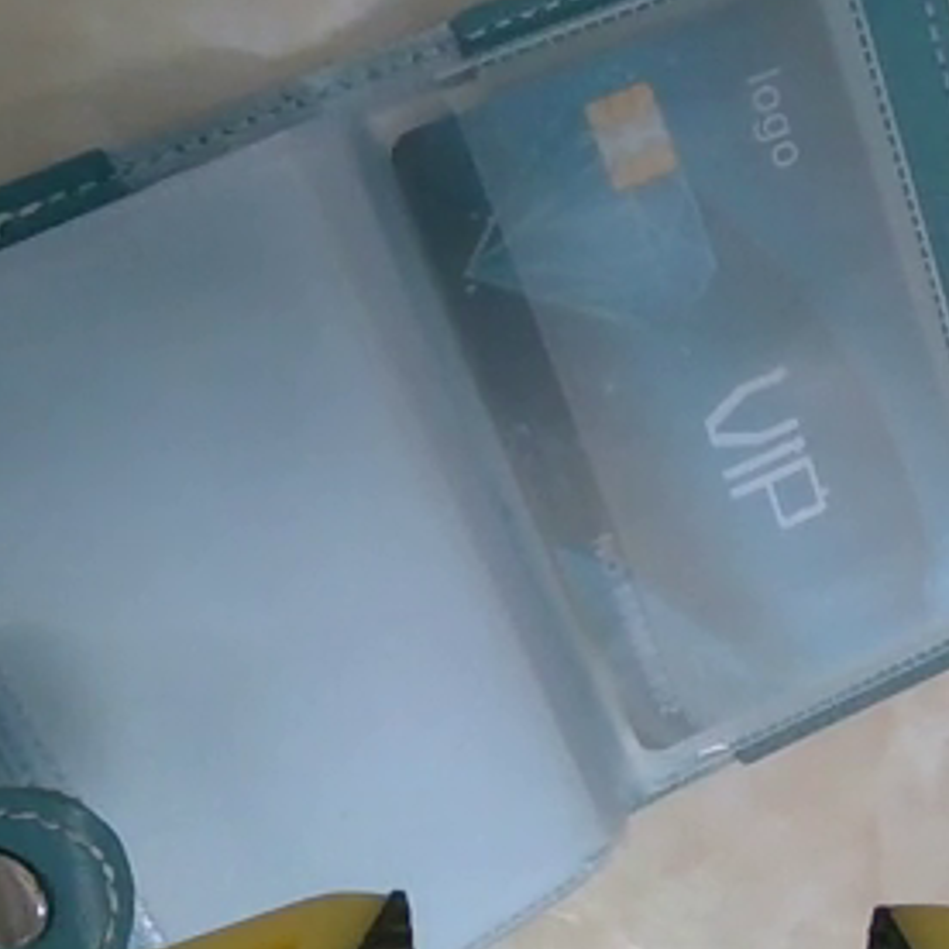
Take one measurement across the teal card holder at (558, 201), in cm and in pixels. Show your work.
Real span ≈ 9.9 cm
Edges: (193, 128), (495, 932)
Span in pixels = sqrt((495 - 193)^2 + (932 - 128)^2) = 859 px
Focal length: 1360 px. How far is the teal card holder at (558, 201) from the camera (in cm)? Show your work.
Depth = focal length * real span / span in pixels = 1360 * 9.9 / 859 = 15.7 cm
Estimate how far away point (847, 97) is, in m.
0.163
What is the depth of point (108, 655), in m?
0.141
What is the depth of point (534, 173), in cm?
15.6
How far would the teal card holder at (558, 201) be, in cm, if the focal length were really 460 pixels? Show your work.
Depth = focal length * real span / span in pixels = 460 * 9.9 / 859 = 5.3 cm
